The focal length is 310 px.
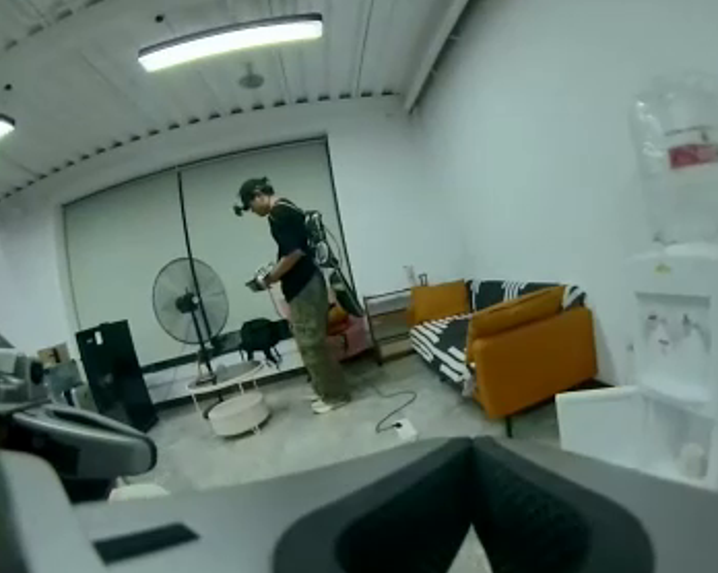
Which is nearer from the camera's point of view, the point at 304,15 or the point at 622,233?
the point at 622,233

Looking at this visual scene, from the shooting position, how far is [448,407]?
6.056ft

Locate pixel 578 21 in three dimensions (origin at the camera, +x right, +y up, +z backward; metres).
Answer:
(0.863, 1.224, -0.894)

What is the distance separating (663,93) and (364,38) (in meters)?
2.570

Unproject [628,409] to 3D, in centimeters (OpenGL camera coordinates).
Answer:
(85.5, -42.9, -72.9)

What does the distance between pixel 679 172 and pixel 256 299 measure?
3.738 m

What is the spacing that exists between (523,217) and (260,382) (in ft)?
10.125

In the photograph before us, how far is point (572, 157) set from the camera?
3.885 feet

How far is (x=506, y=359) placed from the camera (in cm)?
125.9

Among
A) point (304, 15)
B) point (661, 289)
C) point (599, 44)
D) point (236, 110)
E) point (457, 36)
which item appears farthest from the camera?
point (236, 110)

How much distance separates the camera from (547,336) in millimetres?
1268

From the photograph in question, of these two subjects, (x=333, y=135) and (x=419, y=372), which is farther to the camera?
(x=333, y=135)

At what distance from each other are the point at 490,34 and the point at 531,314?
6.143 feet

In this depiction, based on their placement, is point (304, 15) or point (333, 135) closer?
point (304, 15)

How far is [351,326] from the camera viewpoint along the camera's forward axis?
3082 mm

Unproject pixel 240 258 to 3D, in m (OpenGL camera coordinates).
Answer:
(-1.337, 0.305, -3.628)

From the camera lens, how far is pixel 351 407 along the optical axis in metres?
2.311

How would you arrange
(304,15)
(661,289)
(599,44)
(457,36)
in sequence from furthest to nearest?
(457,36) > (304,15) > (599,44) > (661,289)

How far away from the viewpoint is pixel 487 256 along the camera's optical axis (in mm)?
2356

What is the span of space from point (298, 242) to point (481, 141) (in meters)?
1.501

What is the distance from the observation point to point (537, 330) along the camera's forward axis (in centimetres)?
126.5

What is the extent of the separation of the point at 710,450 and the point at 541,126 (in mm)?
1654

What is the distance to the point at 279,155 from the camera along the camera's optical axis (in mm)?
3574
